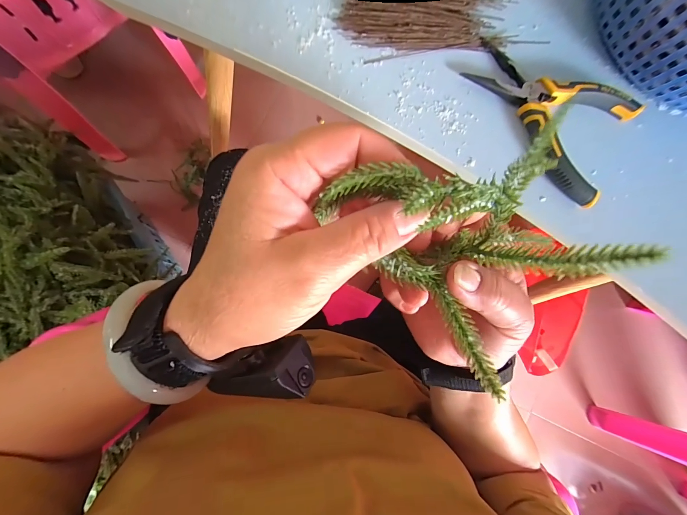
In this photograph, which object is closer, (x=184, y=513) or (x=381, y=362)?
(x=184, y=513)

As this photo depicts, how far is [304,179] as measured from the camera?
0.377ft

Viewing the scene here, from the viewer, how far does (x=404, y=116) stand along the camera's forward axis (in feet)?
0.789

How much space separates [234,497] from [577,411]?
124.4cm

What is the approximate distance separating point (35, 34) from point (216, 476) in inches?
30.65

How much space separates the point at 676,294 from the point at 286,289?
0.663 m

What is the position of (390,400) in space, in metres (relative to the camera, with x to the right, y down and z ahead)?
(0.047, 0.143, 0.295)

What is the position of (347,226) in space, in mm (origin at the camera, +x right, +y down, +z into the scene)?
(2, -12, 115)

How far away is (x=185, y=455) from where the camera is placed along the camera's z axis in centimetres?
19.2

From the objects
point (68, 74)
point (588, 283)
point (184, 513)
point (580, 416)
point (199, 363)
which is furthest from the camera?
point (580, 416)

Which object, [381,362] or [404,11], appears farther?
[381,362]

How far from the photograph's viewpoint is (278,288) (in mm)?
110

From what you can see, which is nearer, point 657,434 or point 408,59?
point 408,59

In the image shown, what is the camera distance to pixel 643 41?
0.768 feet

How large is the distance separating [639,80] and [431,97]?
183mm

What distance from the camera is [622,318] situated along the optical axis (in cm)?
83.0

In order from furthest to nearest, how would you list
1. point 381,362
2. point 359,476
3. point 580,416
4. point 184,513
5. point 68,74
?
point 580,416 > point 68,74 > point 381,362 > point 359,476 > point 184,513

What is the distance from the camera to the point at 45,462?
173mm

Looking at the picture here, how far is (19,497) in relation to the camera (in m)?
0.156

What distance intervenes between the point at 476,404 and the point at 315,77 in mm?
289

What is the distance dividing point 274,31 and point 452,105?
152 millimetres

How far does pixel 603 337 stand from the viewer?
3.013ft

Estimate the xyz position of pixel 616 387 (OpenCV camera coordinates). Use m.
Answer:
(0.966, 0.460, 1.047)
